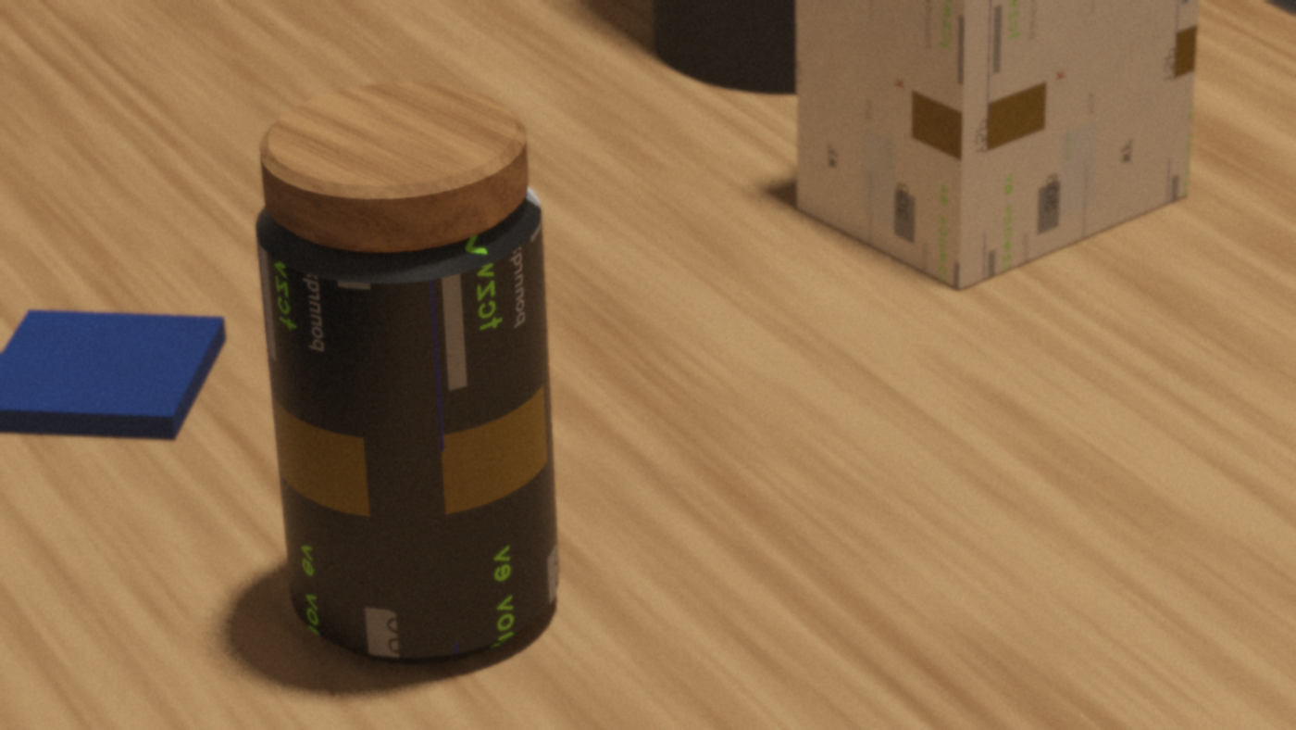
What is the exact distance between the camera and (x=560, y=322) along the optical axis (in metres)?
0.850

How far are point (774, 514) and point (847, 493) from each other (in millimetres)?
20

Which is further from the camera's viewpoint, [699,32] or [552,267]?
[699,32]

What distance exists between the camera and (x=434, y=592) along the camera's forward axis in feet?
2.281

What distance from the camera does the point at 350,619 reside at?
0.702 metres

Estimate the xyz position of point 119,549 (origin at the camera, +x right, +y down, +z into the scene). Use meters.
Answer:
(-0.124, 0.043, 0.757)

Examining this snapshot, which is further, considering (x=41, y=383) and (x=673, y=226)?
(x=673, y=226)

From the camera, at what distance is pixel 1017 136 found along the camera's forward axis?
85.1 cm

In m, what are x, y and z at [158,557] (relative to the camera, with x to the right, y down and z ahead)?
(-0.114, 0.045, 0.753)

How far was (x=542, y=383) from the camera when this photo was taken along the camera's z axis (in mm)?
696

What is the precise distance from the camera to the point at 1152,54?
0.873 meters

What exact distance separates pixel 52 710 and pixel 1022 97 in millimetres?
307

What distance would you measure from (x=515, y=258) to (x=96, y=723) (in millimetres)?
137

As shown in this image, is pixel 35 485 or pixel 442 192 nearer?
pixel 442 192

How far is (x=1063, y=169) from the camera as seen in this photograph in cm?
86.7

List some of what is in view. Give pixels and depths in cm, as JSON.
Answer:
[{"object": "jar", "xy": [409, 370], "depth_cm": 66.9}]

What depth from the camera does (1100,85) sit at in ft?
2.836

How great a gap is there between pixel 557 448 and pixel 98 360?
4.89 inches
